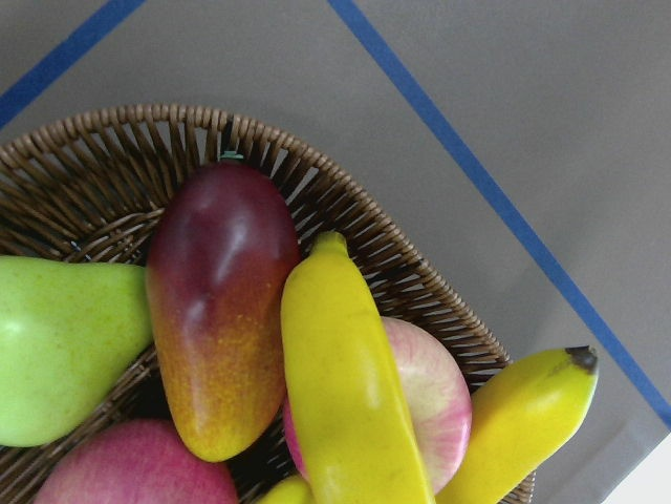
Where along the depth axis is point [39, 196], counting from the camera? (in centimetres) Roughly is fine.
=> 20 cm
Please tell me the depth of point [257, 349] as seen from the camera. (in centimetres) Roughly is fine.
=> 18 cm
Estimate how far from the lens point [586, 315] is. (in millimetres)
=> 294 mm
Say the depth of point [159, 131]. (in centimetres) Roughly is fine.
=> 21 cm
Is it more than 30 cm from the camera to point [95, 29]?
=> no
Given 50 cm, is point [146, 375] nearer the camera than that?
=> yes
